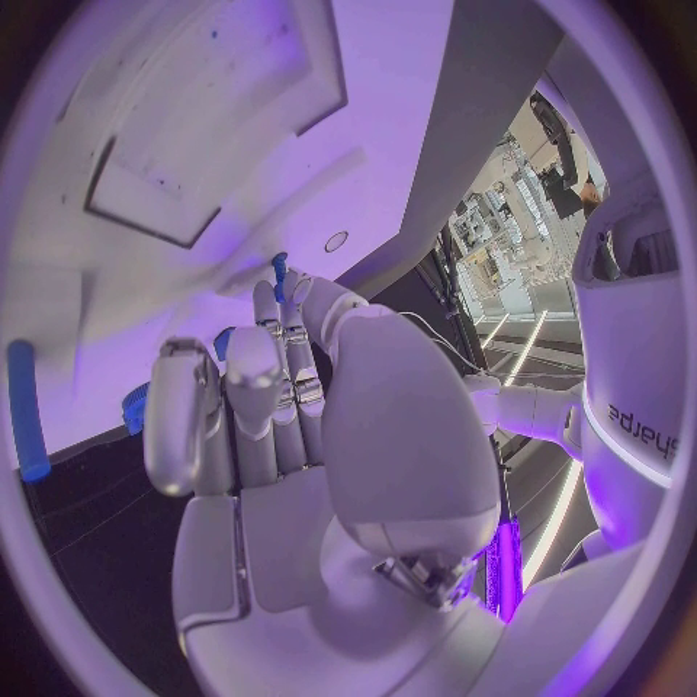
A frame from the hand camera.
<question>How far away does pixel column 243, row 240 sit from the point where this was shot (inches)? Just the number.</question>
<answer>3.6</answer>
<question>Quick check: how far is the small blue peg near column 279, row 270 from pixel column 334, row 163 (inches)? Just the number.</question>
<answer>2.5</answer>
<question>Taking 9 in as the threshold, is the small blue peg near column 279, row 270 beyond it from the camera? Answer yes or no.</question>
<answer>no</answer>
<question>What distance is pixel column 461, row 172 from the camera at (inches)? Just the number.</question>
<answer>6.7</answer>
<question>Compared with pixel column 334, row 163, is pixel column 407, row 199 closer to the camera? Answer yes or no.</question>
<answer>no</answer>
